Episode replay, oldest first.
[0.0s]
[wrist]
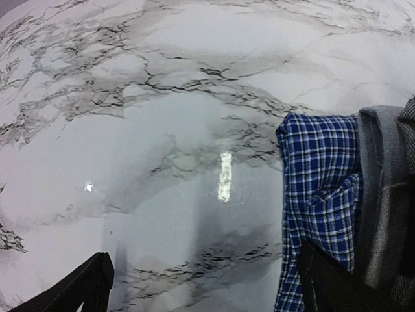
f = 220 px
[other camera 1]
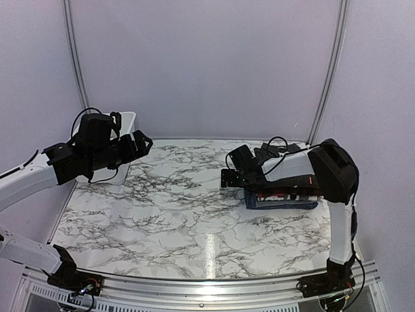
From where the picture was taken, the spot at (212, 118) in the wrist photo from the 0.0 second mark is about 0.124 meters away.
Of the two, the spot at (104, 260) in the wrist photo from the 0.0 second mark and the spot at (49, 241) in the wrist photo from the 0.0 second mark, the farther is the spot at (49, 241) in the wrist photo from the 0.0 second mark.
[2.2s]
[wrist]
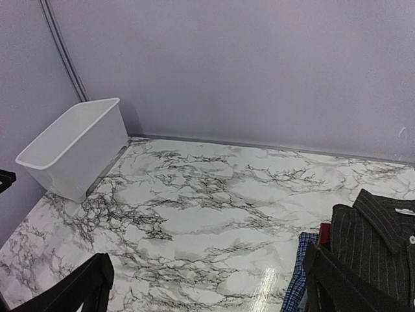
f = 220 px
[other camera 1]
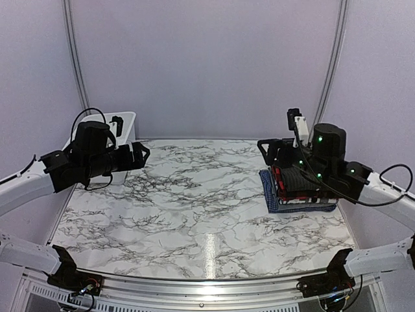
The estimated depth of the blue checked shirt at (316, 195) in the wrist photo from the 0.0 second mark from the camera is 0.083 meters.
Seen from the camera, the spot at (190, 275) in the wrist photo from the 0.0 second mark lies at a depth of 0.102 meters.
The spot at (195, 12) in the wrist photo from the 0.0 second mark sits 0.151 meters from the camera.
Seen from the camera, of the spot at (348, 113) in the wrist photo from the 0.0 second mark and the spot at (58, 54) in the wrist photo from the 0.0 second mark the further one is the spot at (58, 54) in the wrist photo from the 0.0 second mark.
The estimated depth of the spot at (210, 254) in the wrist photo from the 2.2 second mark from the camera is 0.397 meters.
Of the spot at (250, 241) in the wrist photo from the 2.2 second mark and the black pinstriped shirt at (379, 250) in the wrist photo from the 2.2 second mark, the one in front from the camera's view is the black pinstriped shirt at (379, 250) in the wrist photo from the 2.2 second mark.
